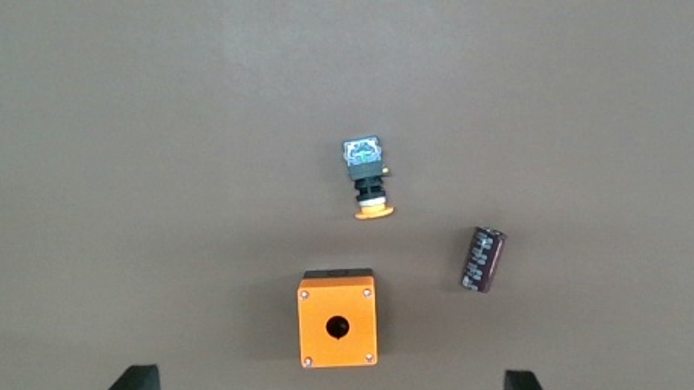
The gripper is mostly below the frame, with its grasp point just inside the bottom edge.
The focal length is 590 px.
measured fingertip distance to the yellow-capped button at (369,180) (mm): 410
